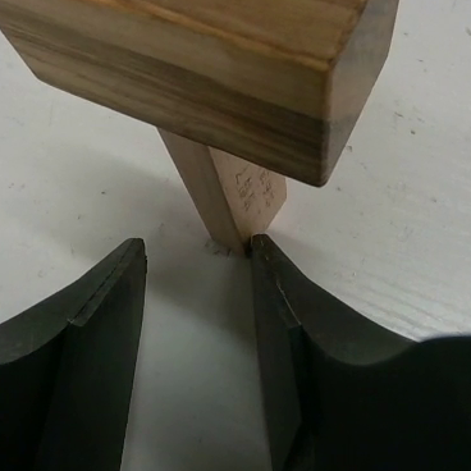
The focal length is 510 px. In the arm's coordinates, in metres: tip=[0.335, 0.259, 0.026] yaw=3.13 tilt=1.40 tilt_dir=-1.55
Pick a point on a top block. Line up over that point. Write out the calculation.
Top block: pixel (218, 5)
Where the gripper would land: (198, 246)
Gap right in the picture ≈ 0.021 m
Gap up in the picture ≈ -0.010 m (measured in the arm's xy plane; from this camera angle, the point appears above the landing spot)
Picture right, in the arm's axes = (cos(yaw), sin(yaw)) = (cos(3.13), sin(3.13)) = (-1.000, 0.012)
Picture up, in the arm's axes = (-sin(yaw), cos(yaw)) = (-0.012, -1.000)
Move = gap right * picture right + gap up * picture up = 0.021 * (-1.000, 0.012) + (-0.010) * (-0.012, -1.000) = (-0.021, 0.010) m
New position = tip + move = (0.335, 0.259) + (-0.021, 0.010) = (0.314, 0.269) m
Distance to move = sqrt((-0.021)^2 + 0.010^2) = 0.023 m
Lined up before moving (within 0.02 m)? 0.023 >= 0.02, so no
